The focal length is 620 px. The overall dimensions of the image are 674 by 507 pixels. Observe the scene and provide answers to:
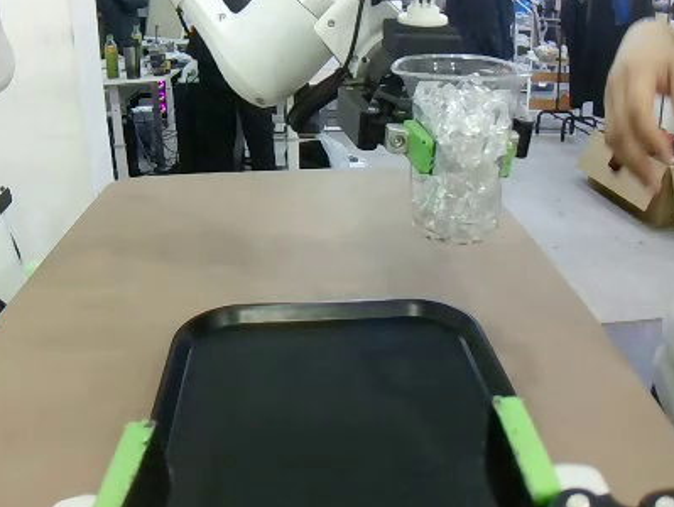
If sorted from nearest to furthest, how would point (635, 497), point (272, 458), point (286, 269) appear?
point (635, 497)
point (272, 458)
point (286, 269)

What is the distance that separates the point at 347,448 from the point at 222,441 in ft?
0.27

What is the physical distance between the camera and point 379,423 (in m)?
0.41

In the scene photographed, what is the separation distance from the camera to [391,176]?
37.14 inches

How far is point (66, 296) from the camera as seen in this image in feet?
1.92

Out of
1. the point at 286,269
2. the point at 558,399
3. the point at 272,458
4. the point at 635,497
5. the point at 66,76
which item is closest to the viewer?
the point at 635,497

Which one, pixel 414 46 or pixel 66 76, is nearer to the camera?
pixel 414 46

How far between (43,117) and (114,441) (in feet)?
5.30

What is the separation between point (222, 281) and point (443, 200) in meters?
0.30

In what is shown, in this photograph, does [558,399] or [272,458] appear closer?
[272,458]

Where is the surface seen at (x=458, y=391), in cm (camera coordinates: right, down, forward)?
(9.0, 10.0, 43.9)

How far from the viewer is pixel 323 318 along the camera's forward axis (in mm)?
535

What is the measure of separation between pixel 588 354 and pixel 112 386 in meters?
0.38

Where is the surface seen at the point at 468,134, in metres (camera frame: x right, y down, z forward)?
(0.082, -0.072, 0.369)

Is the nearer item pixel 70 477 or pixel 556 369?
pixel 70 477

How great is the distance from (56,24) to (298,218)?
1.30 meters

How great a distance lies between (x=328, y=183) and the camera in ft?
3.01

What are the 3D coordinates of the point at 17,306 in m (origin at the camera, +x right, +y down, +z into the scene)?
(-0.323, 0.057, 0.568)

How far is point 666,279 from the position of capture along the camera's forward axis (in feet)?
7.88

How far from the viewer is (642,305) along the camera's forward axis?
2.23 m

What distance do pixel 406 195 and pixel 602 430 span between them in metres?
0.51

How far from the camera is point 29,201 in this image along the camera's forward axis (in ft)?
5.98

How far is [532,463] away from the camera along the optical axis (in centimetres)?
12.6
